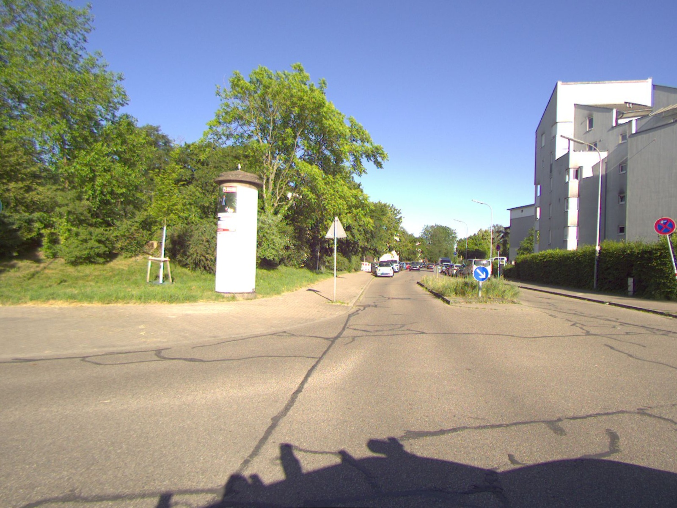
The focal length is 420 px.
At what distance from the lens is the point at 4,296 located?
11.2m

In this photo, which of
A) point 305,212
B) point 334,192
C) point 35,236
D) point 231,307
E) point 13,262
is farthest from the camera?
point 305,212

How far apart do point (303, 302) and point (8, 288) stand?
8.42 metres

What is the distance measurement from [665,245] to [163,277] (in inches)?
854

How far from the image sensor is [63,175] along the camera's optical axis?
19585mm

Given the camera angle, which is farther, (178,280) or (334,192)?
(334,192)

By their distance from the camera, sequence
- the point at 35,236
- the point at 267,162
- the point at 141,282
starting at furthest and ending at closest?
1. the point at 267,162
2. the point at 35,236
3. the point at 141,282

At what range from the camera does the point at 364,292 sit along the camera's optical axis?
58.6ft

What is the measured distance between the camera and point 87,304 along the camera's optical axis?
1064 cm

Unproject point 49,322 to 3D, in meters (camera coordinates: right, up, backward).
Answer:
(-5.96, -1.36, -8.52)

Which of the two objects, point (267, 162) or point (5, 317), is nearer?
point (5, 317)

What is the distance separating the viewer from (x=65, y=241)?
17.8 m

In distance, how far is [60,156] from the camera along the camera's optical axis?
64.0 feet

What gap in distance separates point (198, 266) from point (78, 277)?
17.8 ft

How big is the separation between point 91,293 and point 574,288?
22.4m

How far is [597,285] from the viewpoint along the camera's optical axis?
24267 mm

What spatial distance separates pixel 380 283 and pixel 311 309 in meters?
13.3

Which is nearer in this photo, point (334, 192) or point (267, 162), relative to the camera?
point (334, 192)

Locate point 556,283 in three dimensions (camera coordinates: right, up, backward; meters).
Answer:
(14.03, -1.85, -26.93)

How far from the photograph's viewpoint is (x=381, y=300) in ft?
48.5

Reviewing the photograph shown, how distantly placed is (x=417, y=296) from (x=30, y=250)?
54.5 ft

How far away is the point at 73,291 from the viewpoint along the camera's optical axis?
11.9 metres

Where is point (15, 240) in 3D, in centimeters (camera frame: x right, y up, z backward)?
(-1459, 59, -1867)
